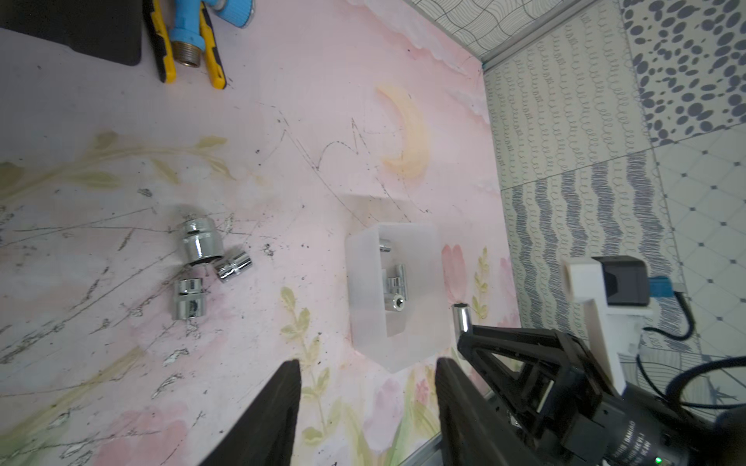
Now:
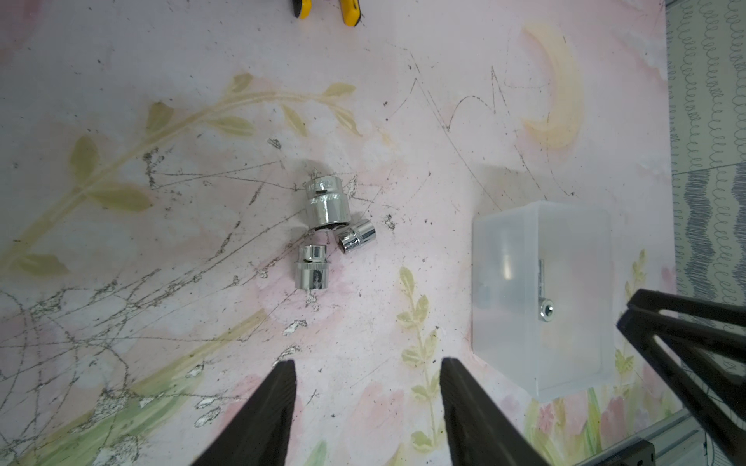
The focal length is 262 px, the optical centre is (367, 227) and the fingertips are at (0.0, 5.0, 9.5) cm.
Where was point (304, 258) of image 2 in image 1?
[179, 291]
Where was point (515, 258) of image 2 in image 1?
[370, 268]
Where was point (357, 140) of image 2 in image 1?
[232, 183]
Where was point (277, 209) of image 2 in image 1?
[150, 251]
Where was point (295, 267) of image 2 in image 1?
[172, 301]
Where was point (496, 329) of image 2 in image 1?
[364, 325]
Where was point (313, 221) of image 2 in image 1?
[186, 258]
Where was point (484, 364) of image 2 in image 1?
[364, 357]
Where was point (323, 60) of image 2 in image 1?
[193, 117]
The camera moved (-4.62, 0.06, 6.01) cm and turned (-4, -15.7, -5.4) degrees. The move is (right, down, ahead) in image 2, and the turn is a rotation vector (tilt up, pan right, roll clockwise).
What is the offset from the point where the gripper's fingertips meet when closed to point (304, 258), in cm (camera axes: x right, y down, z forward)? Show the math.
Same point in image 1: (179, 291)
Lens distortion: small
With the camera's turn undone = (179, 291) rotated by (4, 15.7, 5.4) degrees = (270, 252)
Disparity in x = 270 - 304 = -34 px
Pixels from centre = 270 - 367 = -97 px
Depth = (focal length * move right - pixels from centre * move ahead) / disparity = (262 * (-4.62) - (-97) * 6.01) / (-34) = (-1210.44 - (-582.97)) / (-34) = -627.47 / (-34) = 18.5 cm
Right of the camera: about -4.4 cm
Down from the camera: about 2.0 cm
Offset = (right, down, depth) - fingertips = (-4.4, 2.0, 18.5) - (0.0, 5.0, 9.5) = (-4.4, -3.0, 9.0) cm
Would the fingertips close on that exact spot? no
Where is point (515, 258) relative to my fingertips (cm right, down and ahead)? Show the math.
Same point in image 1: (370, 268)
Lens distortion: small
With the camera's turn undone = (370, 268) rotated by (4, 15.7, 5.4) degrees = (440, 254)
Disparity in x = 440 - 515 = -75 px
Pixels from centre = 440 - 367 = 73 px
Depth = (focal length * move right - pixels from centre * move ahead) / disparity = (262 * (-4.62) - 73 * 6.01) / (-75) = (-1210.44 - 438.73) / (-75) = -1649.17 / (-75) = 22.0 cm
Right of the camera = (x - centre x) * depth / focal length = (515 - 367) * 22.0 / 262 = 12.4 cm
Down from the camera = (y - centre y) * depth / focal length = (258 - 227) * 22.0 / 262 = 2.6 cm
Offset = (right, down, depth) - fingertips = (12.4, 2.6, 22.0) - (0.0, 5.0, 9.5) = (12.4, -2.4, 12.5) cm
Would the fingertips close on that exact spot? no
